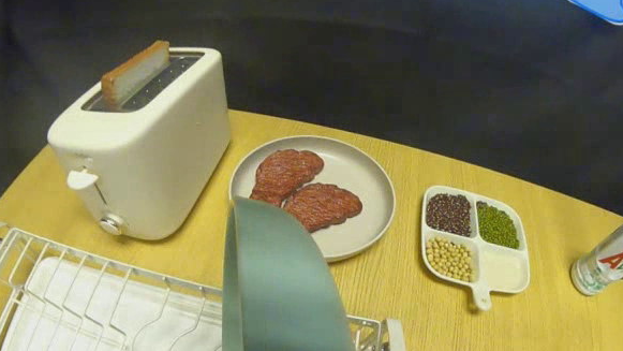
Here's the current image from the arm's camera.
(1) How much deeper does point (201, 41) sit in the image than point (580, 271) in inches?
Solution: Roughly 6.9 inches
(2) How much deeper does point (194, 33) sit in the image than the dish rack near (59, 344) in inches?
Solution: Roughly 11.1 inches
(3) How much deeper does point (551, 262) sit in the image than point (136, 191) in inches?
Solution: Roughly 4.1 inches
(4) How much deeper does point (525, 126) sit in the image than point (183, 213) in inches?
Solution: Roughly 7.5 inches
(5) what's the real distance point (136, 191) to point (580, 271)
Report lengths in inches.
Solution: Roughly 22.2 inches
